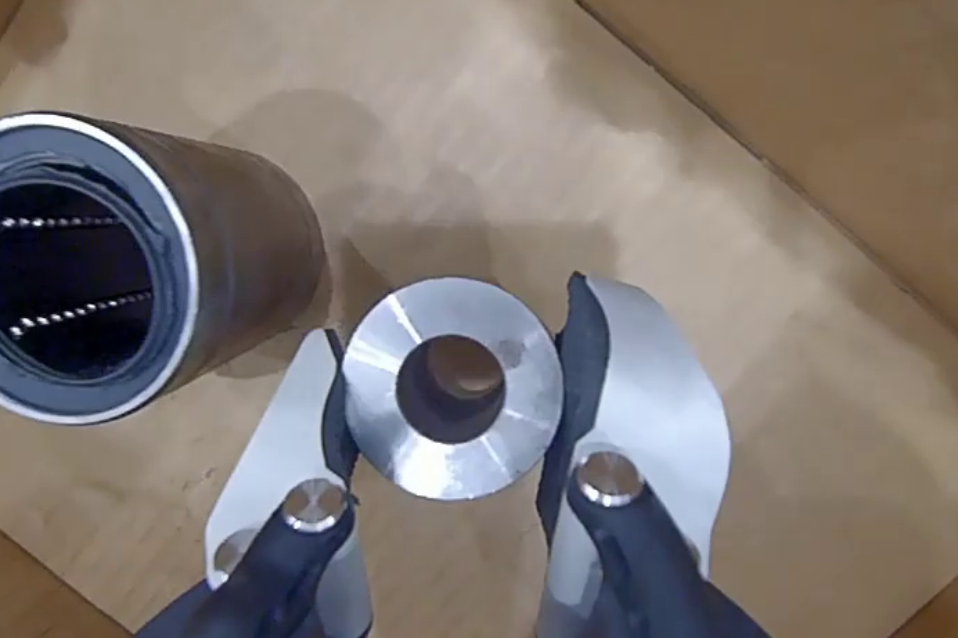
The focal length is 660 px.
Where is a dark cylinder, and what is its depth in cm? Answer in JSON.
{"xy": [85, 263], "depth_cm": 12.9}
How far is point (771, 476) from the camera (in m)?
0.17
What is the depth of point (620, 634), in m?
0.07
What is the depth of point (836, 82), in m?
0.10
